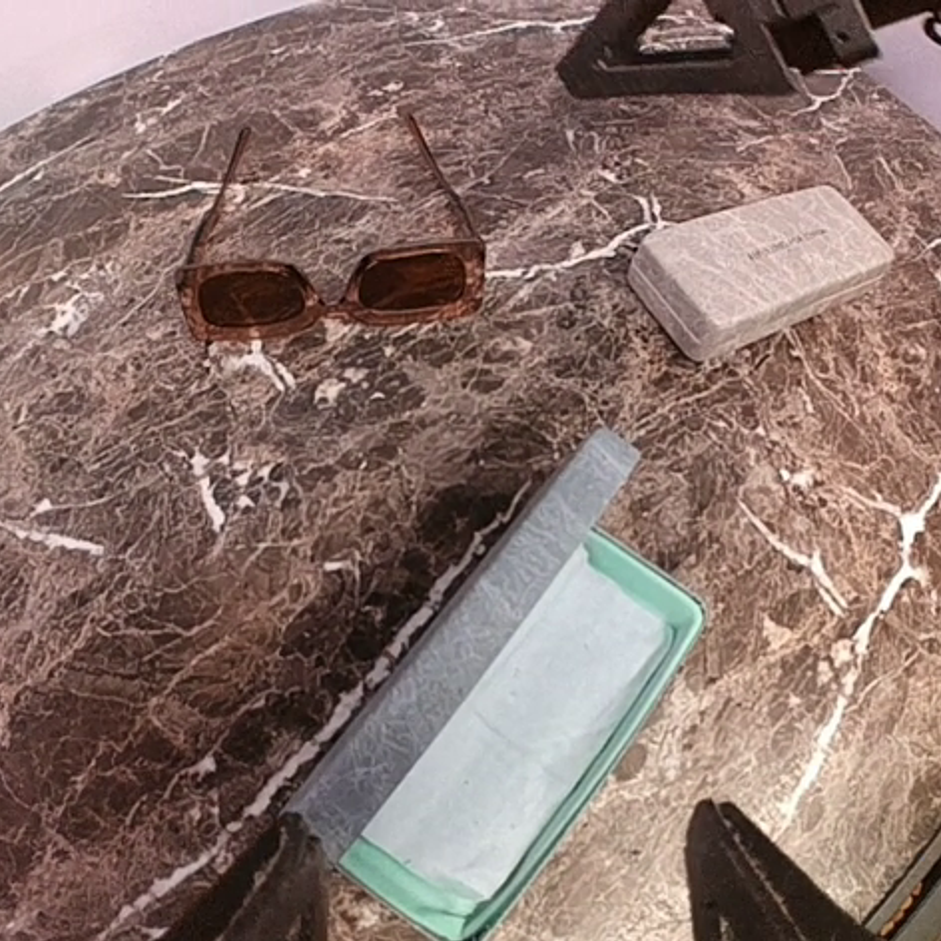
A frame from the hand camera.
The end effector points straight at the grey case at (x=730, y=278) after shifting 4 inches to the right and 2 inches up.
The grey case at (x=730, y=278) has a depth from the camera of 12 inches.
